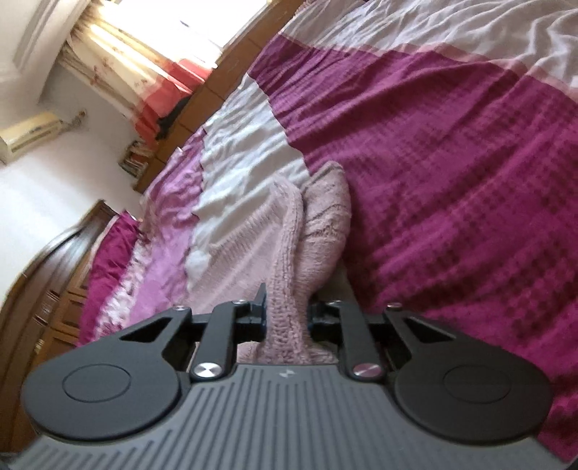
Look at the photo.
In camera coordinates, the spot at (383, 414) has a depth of 41 millimeters.
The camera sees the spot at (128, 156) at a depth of 2362 millimeters.
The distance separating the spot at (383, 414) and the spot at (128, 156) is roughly 2953 millimeters.
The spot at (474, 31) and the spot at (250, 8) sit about 2765 millimeters from each other.
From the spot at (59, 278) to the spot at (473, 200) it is 1826 millimeters.
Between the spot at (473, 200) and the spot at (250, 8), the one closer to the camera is the spot at (473, 200).
